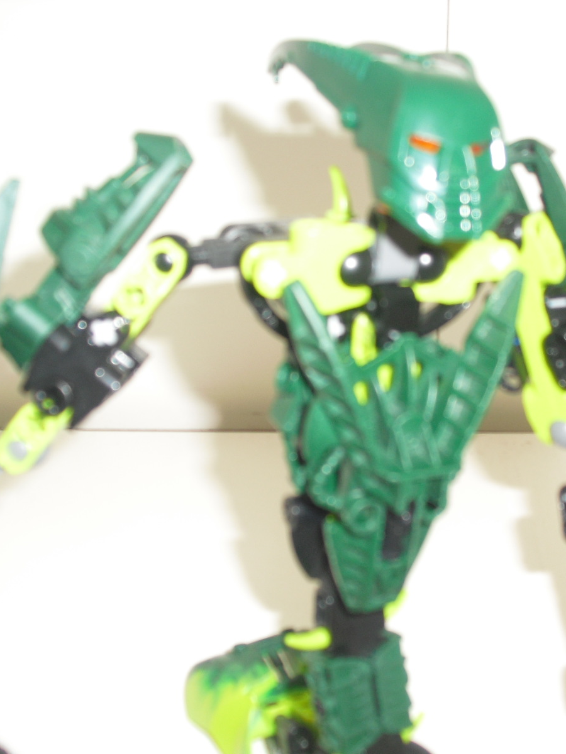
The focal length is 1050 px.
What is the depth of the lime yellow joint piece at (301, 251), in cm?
29.6
